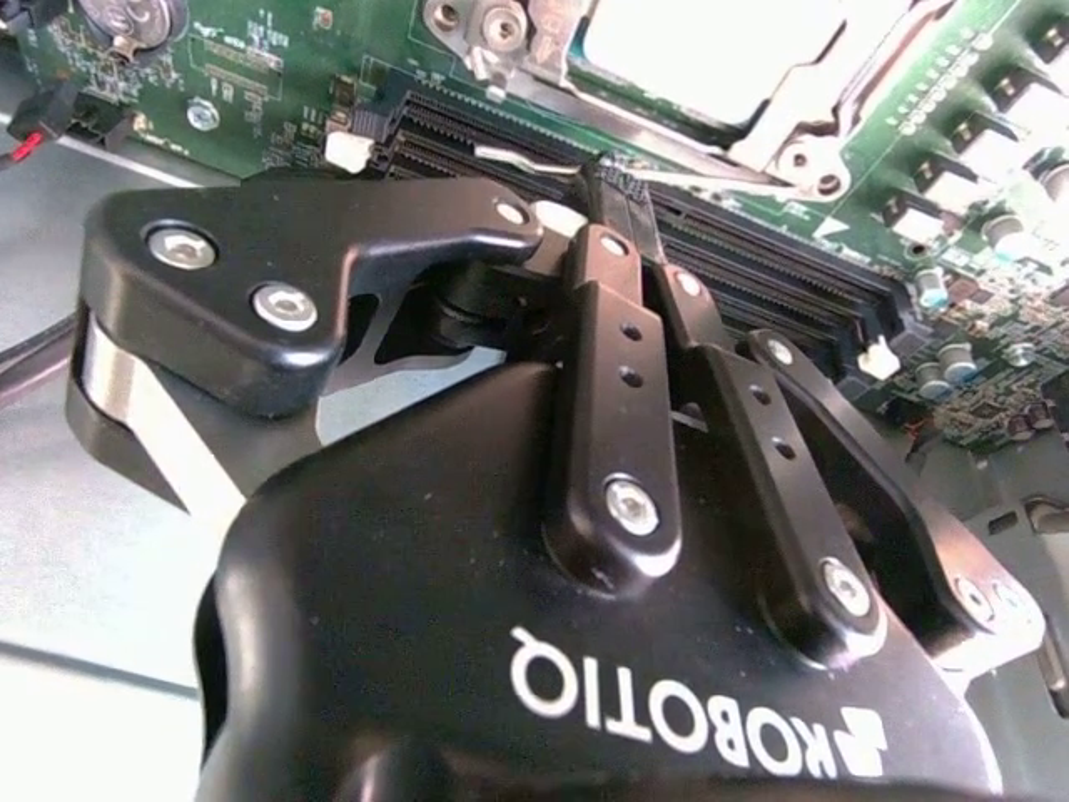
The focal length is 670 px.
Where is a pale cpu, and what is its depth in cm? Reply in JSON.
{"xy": [702, 50], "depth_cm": 12.8}
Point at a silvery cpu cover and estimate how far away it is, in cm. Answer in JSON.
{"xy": [785, 136], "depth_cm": 14.1}
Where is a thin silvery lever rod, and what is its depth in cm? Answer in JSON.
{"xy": [520, 159], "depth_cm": 15.7}
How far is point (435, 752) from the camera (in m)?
0.05
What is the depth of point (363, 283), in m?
0.09
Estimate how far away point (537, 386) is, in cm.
8.1
